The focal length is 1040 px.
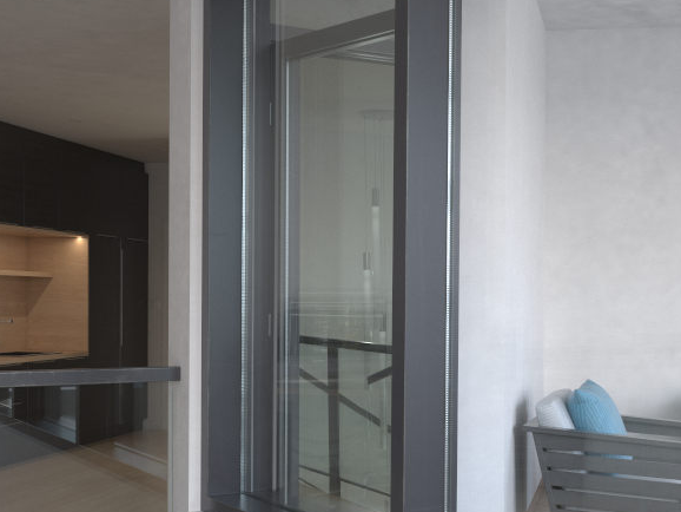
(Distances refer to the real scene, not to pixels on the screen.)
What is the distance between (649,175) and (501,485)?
830 millimetres

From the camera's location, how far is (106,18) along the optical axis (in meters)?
5.31

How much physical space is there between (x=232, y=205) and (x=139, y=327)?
7175mm

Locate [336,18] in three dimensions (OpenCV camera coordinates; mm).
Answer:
(-9, -705, 3177)

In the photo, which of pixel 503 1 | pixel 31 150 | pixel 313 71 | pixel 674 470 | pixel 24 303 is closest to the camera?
pixel 674 470

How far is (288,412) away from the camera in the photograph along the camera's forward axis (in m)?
3.38

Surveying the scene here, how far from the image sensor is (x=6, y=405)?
3.46 metres

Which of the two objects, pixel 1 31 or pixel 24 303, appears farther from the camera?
pixel 24 303

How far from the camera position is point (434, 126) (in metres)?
2.64

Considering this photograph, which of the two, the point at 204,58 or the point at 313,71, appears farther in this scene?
the point at 204,58

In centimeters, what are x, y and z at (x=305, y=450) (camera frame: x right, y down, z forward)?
(-11, 61, 327)

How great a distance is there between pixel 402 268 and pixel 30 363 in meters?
6.75

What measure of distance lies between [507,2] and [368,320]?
98 cm

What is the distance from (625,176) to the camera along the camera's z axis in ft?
6.92

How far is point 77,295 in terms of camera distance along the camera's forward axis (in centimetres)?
969

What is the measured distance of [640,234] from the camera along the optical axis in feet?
6.78

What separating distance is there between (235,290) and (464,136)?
1.36 meters

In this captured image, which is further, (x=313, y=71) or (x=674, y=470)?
(x=313, y=71)

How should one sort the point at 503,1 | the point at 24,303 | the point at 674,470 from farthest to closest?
the point at 24,303 → the point at 503,1 → the point at 674,470

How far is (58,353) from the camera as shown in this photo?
9.24 metres

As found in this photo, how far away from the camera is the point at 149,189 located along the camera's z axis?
10.9 metres

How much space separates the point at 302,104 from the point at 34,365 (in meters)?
6.10

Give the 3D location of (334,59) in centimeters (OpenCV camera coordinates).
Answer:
(-2, -58, 318)
